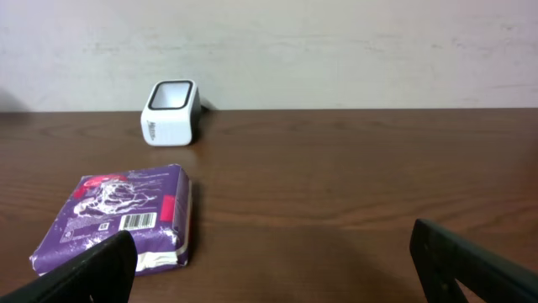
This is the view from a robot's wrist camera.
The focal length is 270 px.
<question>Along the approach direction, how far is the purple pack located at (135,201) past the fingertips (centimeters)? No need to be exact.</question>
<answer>16 cm</answer>
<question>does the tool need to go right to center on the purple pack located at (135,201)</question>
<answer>no</answer>
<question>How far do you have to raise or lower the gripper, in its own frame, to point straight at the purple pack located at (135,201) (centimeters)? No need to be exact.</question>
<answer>down by 9 cm</answer>
